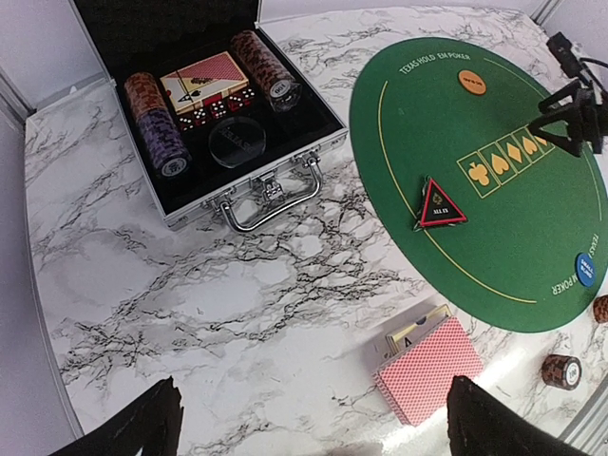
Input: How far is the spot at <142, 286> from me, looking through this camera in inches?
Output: Depth: 10.9 inches.
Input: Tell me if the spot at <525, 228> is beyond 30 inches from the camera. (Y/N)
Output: N.
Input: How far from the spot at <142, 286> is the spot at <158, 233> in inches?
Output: Around 2.2 inches.
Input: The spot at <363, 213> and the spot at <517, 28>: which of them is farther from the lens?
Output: That's the spot at <517, 28>.
